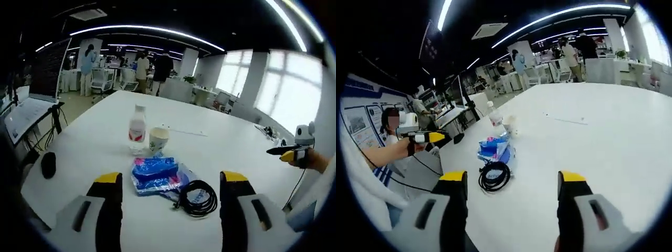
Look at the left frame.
how far away is the spot at (135, 166) from the camera in this shot
Measure in millimeters. Digits only.
Answer: 280
In three-dimensional space, how far apart are the blue plastic packet near (154, 175) and the thin white strip near (183, 131) in millimeters? Digits only.
Answer: 359
how about the thin white strip near (183, 131), is it farther than 900 mm from the camera
(yes/no)
Answer: no
Please give distance of the paper cup near (158, 139) from the white table near (220, 141). Measure in millimeters. Digits only.
Answer: 409
distance from camera to the paper cup near (158, 139) in millimeters? Digits only.
Answer: 356
From the camera's viewpoint, is the blue plastic packet near (154, 175) closer in than the white table near (220, 141)? (yes/no)
Answer: yes
Which object lies further away from the lens, the spot at (89, 95) or the spot at (190, 119)?
Answer: spot at (89, 95)
